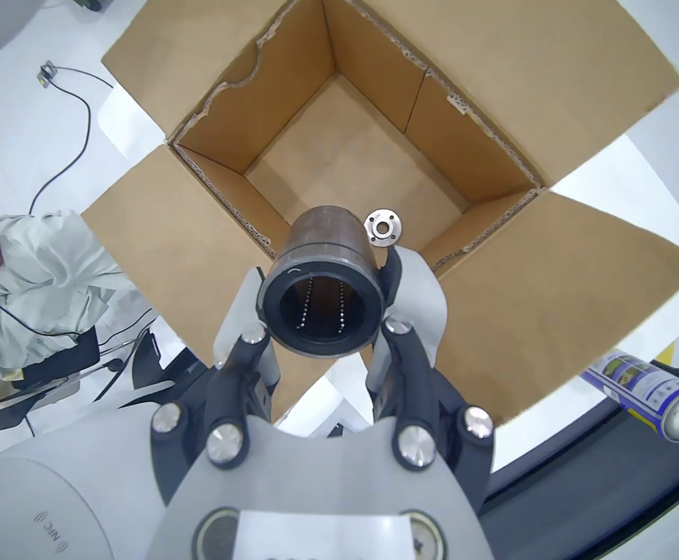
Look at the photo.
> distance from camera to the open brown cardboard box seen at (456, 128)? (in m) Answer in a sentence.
The camera is separated from the open brown cardboard box seen at (456, 128) by 0.249m.
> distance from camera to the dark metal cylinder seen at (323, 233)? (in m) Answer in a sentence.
The camera is separated from the dark metal cylinder seen at (323, 233) by 0.108m.
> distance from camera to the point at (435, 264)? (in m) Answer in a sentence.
The camera is separated from the point at (435, 264) by 0.273m.
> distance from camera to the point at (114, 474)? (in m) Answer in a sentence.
The camera is separated from the point at (114, 474) by 0.264m.
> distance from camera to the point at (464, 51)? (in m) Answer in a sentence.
The camera is separated from the point at (464, 51) by 0.194m.
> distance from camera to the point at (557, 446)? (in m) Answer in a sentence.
The camera is separated from the point at (557, 446) by 0.390m.
